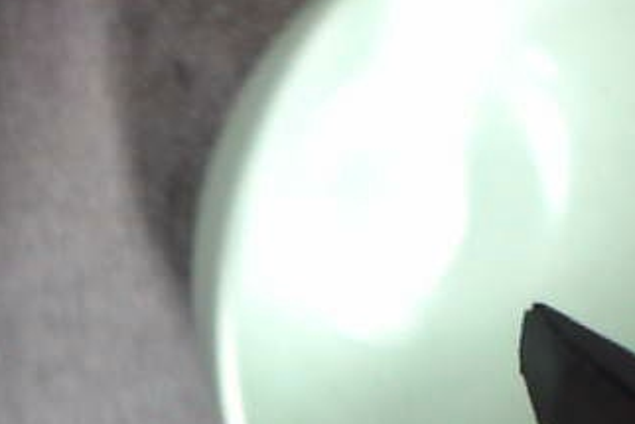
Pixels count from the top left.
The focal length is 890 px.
[request] The green bowl @ x=545, y=103 is how far from the camera? Round it.
[reply] Approximately 21 cm.
[request] If the end effector should aim straight at the green bowl @ x=545, y=103, what in-plane move is needed? Round it.
[reply] Right: 8 cm / up: 0 cm.
